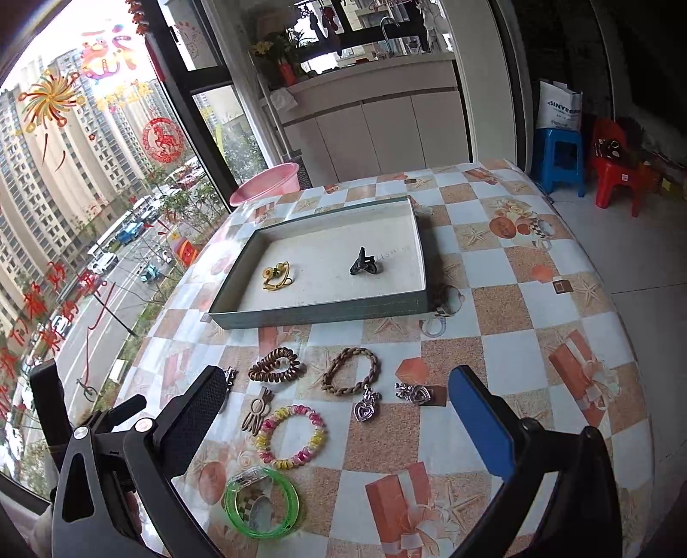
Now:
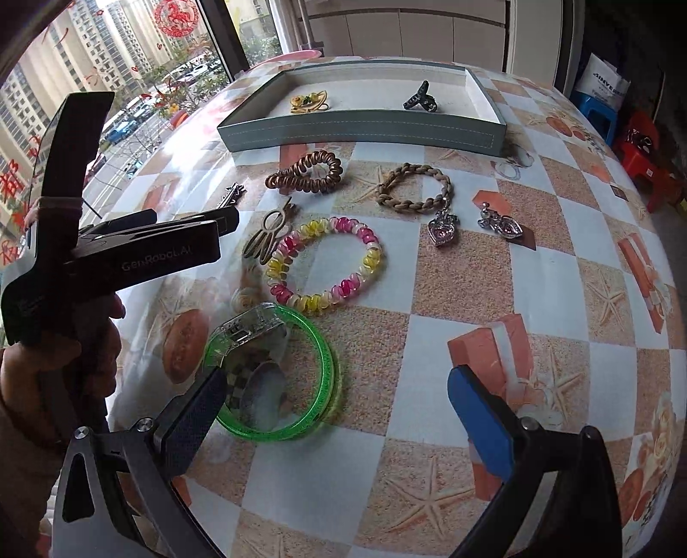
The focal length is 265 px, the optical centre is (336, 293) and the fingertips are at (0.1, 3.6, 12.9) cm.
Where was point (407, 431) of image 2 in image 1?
[341, 534]
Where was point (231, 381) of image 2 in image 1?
[243, 505]
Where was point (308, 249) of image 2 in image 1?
[281, 425]
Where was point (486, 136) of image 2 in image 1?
[411, 303]
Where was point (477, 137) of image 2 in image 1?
[403, 305]
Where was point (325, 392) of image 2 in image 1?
[293, 514]
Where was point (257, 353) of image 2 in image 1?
[256, 491]
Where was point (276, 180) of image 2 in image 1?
[255, 374]
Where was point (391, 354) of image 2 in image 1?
[330, 493]
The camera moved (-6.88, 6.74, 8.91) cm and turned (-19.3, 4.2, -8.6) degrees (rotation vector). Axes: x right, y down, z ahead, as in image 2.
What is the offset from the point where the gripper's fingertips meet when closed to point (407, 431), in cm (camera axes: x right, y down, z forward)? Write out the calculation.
Match in image 1: (341, 534)
Lens distortion: too large to triangulate
Estimated depth ≈ 11.3 cm
Right of the camera ≈ 3.5 cm
Down from the camera ≈ 6.7 cm
From the fingertips = (right, down, depth) - fingertips = (3.5, 6.7, 11.3) - (0.1, 3.6, 12.9) = (3.4, 3.1, -1.6) cm
Is that point where the fingertips would close? no
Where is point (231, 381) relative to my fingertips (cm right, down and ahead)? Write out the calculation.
Match in image 1: (243, 505)
Lens distortion: too large to triangulate
Estimated depth ≈ 13.9 cm
Right of the camera ≈ -6.1 cm
Down from the camera ≈ 5.1 cm
From the fingertips = (right, down, depth) - fingertips = (-6.1, 5.1, 13.9) - (0.1, 3.6, 12.9) = (-6.2, 1.5, 1.0) cm
Is that point where the fingertips would close? no
